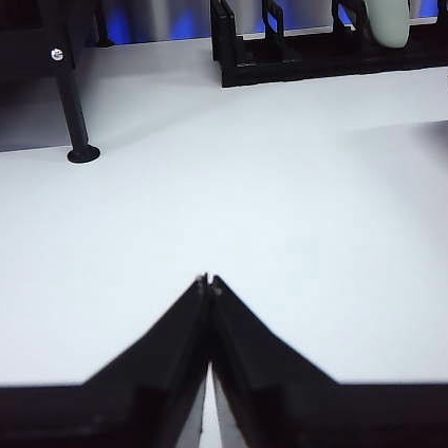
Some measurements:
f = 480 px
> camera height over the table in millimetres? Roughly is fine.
200 mm
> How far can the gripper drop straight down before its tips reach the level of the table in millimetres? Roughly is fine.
105 mm
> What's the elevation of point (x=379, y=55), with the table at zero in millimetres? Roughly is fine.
20 mm
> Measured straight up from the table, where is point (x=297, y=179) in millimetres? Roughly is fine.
0 mm
